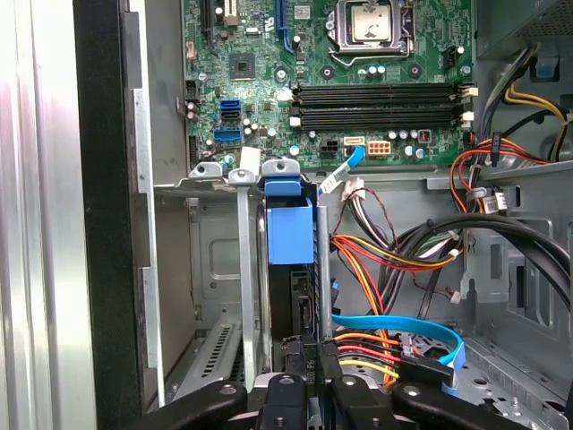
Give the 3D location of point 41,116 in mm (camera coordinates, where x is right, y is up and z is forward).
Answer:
(-221, 93, 316)

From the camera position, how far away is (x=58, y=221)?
0.320 m

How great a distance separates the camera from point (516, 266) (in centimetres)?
26.9

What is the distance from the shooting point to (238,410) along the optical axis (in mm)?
101

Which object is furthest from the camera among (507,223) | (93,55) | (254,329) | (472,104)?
(472,104)

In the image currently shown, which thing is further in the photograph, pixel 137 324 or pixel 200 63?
pixel 200 63

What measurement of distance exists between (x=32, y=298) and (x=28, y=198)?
92 millimetres

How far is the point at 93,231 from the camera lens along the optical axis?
147 millimetres

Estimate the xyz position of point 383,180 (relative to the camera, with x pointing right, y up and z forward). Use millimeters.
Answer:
(87, 35, 316)

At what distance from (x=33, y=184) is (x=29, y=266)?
0.075 metres

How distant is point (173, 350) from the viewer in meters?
0.236

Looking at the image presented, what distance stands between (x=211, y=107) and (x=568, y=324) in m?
0.297

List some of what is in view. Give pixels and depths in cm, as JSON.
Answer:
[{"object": "disk", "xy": [291, 235], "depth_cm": 16.6}]

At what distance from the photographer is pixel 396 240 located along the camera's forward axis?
27.3cm

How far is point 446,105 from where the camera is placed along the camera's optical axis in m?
0.302

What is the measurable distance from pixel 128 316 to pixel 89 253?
1.24 inches

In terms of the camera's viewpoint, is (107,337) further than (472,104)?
No

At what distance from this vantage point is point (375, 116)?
0.984ft
